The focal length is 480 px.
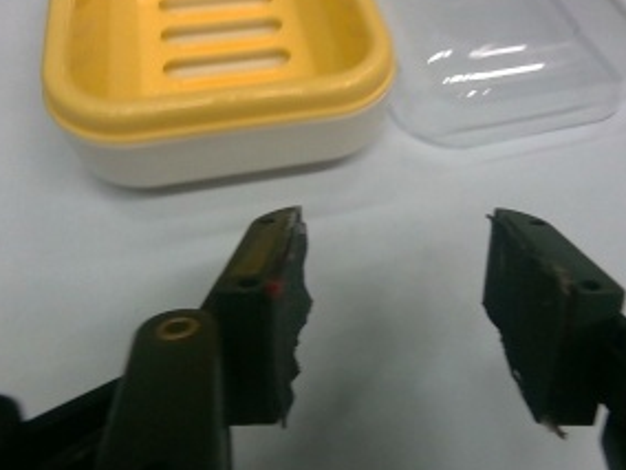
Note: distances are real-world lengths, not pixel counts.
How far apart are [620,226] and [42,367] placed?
0.173 metres

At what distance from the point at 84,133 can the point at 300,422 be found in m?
0.089

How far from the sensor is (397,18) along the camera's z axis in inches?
7.64

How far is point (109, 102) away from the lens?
0.394 ft

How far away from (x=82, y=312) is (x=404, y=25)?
0.514 feet

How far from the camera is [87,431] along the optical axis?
67mm

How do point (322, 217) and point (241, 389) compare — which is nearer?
point (241, 389)

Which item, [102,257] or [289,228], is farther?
[102,257]

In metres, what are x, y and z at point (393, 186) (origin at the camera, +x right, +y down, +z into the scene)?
(0.026, -0.016, 0.154)

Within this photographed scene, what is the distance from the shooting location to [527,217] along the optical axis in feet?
0.302

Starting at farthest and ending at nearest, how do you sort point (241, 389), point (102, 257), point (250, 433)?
1. point (102, 257)
2. point (250, 433)
3. point (241, 389)

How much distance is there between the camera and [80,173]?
156mm

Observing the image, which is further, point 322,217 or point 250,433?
point 322,217

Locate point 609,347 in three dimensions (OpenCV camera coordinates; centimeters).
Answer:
(4.5, 1.7, 6.9)

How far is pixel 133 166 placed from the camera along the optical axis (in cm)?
13.3

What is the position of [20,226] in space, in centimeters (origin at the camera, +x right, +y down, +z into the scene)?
(-8.5, -0.3, 14.7)

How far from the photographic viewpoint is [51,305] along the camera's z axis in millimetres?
135

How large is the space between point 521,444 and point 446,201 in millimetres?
73

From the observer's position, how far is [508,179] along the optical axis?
0.510 ft

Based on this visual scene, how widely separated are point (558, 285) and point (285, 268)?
0.144 feet

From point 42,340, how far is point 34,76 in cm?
10.0

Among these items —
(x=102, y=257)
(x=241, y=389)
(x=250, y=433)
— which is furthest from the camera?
(x=102, y=257)

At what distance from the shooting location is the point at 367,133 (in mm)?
141
